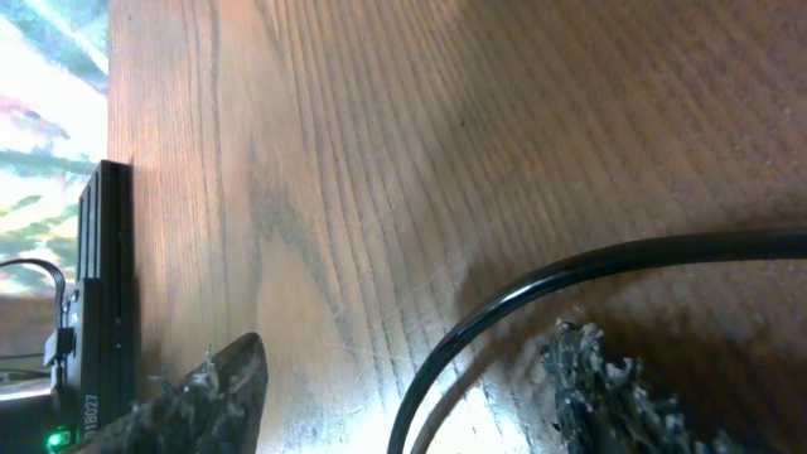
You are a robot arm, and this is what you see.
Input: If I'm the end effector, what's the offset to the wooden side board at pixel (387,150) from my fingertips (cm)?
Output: 0.5 centimetres left, then 3.4 centimetres up, then 7.3 centimetres forward
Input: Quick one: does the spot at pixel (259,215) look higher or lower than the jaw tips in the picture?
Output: higher
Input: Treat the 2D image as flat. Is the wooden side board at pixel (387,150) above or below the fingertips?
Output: above
